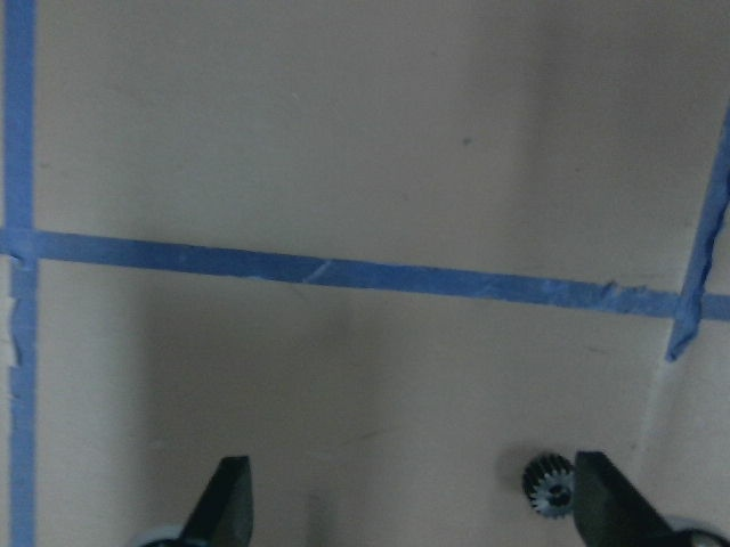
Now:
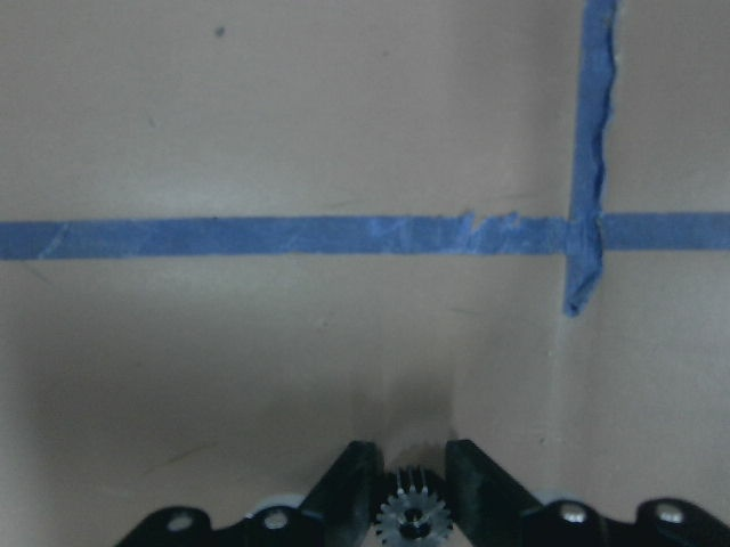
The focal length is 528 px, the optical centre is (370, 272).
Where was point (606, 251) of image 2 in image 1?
[702, 319]
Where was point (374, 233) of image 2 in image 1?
[545, 290]
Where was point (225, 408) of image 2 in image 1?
[415, 402]
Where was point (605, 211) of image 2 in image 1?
[706, 292]
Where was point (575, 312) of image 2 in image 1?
[673, 359]
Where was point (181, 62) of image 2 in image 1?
[434, 157]
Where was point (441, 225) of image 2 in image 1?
[593, 289]
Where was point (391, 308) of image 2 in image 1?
[547, 343]
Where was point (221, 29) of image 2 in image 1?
[468, 139]
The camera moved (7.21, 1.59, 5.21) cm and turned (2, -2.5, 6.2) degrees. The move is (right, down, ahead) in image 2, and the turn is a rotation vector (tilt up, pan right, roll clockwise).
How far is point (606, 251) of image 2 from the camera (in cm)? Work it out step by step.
Same point in image 1: (702, 319)
Lens distortion: small
With the camera's turn undone = (702, 319) rotated by (-2, 2.5, -6.2) degrees = (740, 301)
Shift in x = 740 - 606 = 134 px
Pixels from centre = 740 - 370 = 370 px
Depth = (focal length * move right - pixels from centre * move ahead) / shift = (528 * 7.21 - 370 * 5.21) / 134 = (3806.88 - 1927.7) / 134 = 1879.18 / 134 = 14.0 cm
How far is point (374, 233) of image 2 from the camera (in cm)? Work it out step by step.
Same point in image 1: (545, 290)
Lens distortion: small
With the camera's turn undone = (545, 290) rotated by (-2, 2.5, -6.2) degrees = (573, 288)
Shift in x = 573 - 374 = 199 px
Pixels from centre = 573 - 370 = 203 px
Depth = (focal length * move right - pixels from centre * move ahead) / shift = (528 * 7.21 - 203 * 5.21) / 199 = (3806.88 - 1057.63) / 199 = 2749.25 / 199 = 13.8 cm
